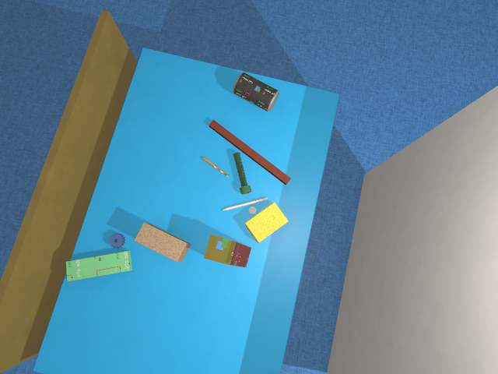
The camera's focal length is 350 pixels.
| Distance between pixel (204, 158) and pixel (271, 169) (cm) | 19 |
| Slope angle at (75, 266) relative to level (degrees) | 0 |
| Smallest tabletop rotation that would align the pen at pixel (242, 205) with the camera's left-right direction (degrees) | 15 |
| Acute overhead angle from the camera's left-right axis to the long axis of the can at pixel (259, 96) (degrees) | 30 |
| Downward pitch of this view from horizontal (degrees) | 79 |
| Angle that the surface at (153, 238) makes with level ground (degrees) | 0 |
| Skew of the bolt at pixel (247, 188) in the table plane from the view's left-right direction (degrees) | 76 |
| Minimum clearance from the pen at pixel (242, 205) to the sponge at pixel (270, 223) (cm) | 2 |
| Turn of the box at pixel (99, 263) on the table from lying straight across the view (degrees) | 10 |
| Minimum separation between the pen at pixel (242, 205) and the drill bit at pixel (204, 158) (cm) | 8 |
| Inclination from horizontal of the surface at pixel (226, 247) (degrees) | 0 |
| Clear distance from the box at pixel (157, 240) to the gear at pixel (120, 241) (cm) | 5 |
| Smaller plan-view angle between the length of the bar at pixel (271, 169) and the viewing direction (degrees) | 56 |
